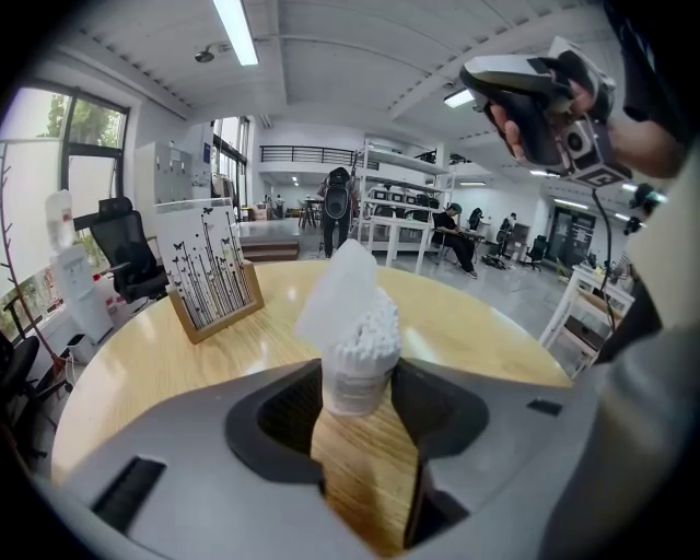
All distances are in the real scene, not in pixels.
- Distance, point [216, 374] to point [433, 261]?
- roughly 357.5 centimeters
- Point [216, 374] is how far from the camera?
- roughly 10.8 centimeters
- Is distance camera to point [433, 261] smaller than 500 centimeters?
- yes
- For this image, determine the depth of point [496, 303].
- roughly 178.9 centimeters
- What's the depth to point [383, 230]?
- roughly 394.8 centimeters
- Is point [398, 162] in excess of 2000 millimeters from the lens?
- yes
